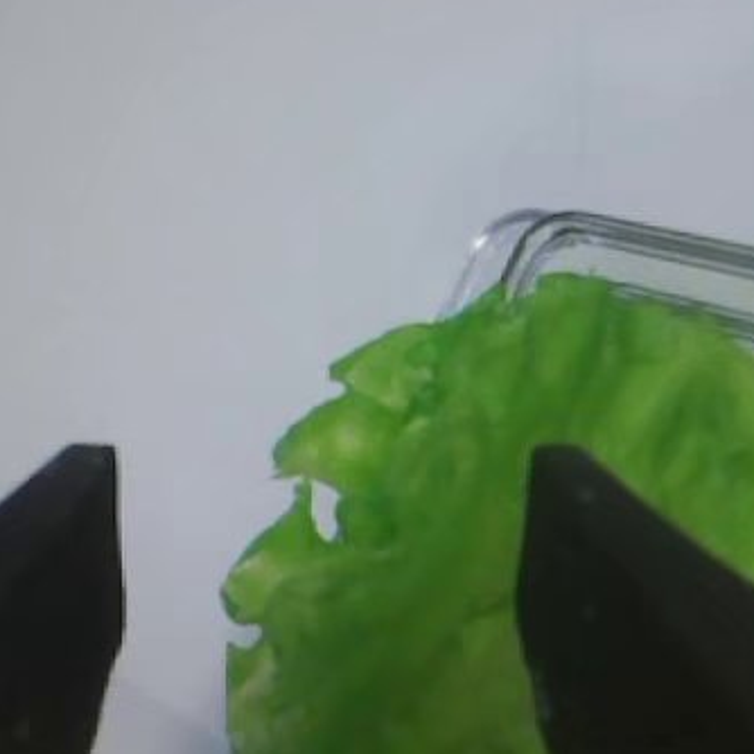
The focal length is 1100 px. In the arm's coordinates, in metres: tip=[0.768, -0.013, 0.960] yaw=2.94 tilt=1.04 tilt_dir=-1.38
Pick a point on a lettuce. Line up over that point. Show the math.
Lettuce: at (380, 712)
Going straight down, the gripper lands at: (652, 706)
Error right in the picture ≈ -0.016 m
Error up in the picture ≈ -0.011 m
Picture right, in the arm's axes = (cos(yaw), sin(yaw)) = (cos(2.94), sin(2.94)) = (-0.980, 0.200)
Picture up, in the arm's axes = (-sin(yaw), cos(yaw)) = (-0.200, -0.980)
Move = error right * picture right + error up * picture up = -0.016 * (-0.980, 0.200) + (-0.011) * (-0.200, -0.980) = (0.018, 0.008) m
New position = tip + move = (0.768, -0.013) + (0.018, 0.008) = (0.786, -0.005) m
Length of the move = sqrt(0.018^2 + 0.008^2) = 0.01970 m
Lined up before moving (within 0.02 m)? 0.01970 < 0.02, so yes
